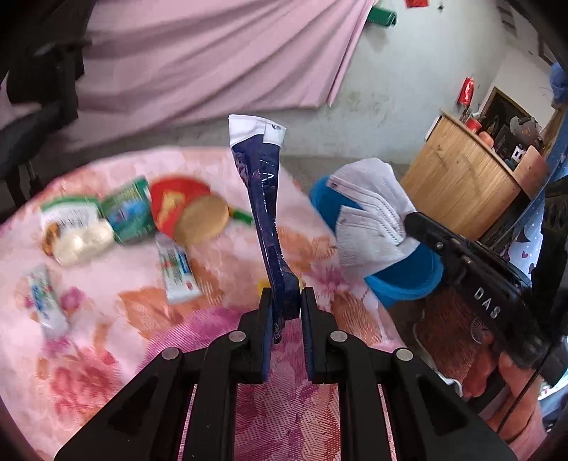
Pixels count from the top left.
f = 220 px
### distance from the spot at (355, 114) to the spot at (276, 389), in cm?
159.1 cm

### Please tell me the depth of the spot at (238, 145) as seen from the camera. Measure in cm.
12.7 cm

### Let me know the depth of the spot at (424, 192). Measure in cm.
70.7 cm

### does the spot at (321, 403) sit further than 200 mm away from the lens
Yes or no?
no

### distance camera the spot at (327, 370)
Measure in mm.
61 mm

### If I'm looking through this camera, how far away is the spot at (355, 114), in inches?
50.4 in

